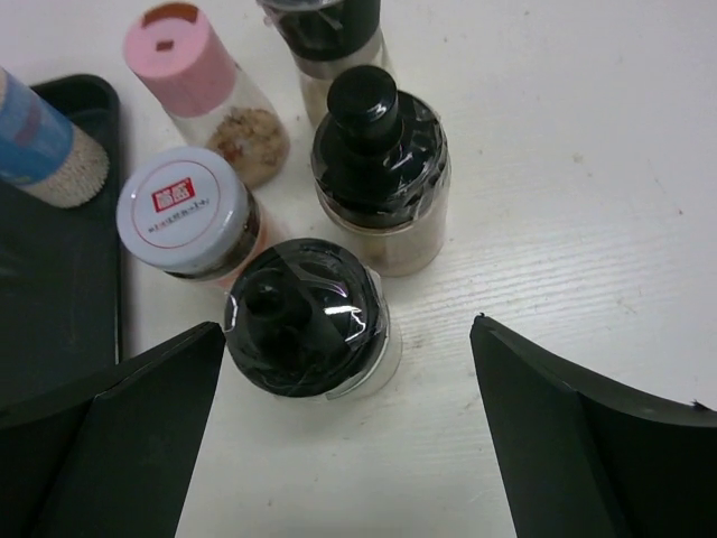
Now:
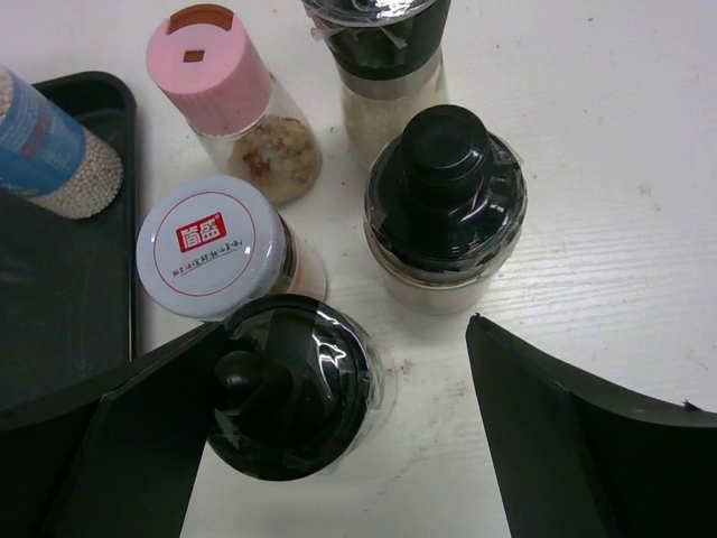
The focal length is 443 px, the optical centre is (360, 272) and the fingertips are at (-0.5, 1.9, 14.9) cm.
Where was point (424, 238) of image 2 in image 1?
[360, 185]
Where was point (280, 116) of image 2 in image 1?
[251, 107]
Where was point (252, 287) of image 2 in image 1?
[218, 238]
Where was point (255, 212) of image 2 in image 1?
[220, 176]
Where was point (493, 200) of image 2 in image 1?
[416, 150]
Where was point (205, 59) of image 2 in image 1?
[174, 48]
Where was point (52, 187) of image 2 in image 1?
[43, 175]
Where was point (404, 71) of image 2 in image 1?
[346, 51]
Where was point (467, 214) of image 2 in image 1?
[396, 164]
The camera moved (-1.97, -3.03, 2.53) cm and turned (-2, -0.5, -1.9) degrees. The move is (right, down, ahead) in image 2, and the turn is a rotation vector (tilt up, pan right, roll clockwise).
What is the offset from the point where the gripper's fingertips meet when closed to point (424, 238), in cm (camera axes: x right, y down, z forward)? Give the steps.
In image 1: (360, 185)
Lens distortion: small
Without the rotation = (360, 185) rotated by (2, 0.5, 1.9) degrees = (367, 169)
Parallax in y = 169 − 238 = -69 px
Pixels from centre = 169 − 272 = -103 px
Depth = (focal length × move down − pixels from centre × move ahead) / parallax = (443 × (-3.03) − (-103) × 2.53) / (-69) = (-1342.29 − (-260.59)) / (-69) = -1081.7 / (-69) = 15.7 cm
Right of the camera = (x − centre x) × depth / focal length = (424 − 360) × 15.7 / 443 = 2.3 cm
Down from the camera = (y − centre y) × depth / focal length = (238 − 272) × 15.7 / 443 = -1.2 cm
From the fingertips = (right, down, depth) − fingertips = (2.3, -1.2, 15.7) − (-0.5, 1.9, 14.9) = (2.8, -3.1, 0.8) cm
Is that point where the fingertips would close? no
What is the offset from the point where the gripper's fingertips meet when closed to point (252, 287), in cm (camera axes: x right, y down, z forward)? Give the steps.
In image 1: (218, 238)
Lens distortion: small
Without the rotation = (218, 238) rotated by (2, 0.5, 1.9) degrees = (223, 218)
Parallax in y = 218 − 287 = -69 px
Pixels from centre = 218 − 272 = -54 px
Depth = (focal length × move down − pixels from centre × move ahead) / parallax = (443 × (-3.03) − (-54) × 2.53) / (-69) = (-1342.29 − (-136.62)) / (-69) = -1205.67 / (-69) = 17.5 cm
Right of the camera = (x − centre x) × depth / focal length = (252 − 360) × 17.5 / 443 = -4.3 cm
Down from the camera = (y − centre y) × depth / focal length = (287 − 272) × 17.5 / 443 = 0.6 cm
From the fingertips = (right, down, depth) − fingertips = (-4.3, 0.6, 17.5) − (-0.5, 1.9, 14.9) = (-3.8, -1.3, 2.6) cm
Is that point where the fingertips would close? no
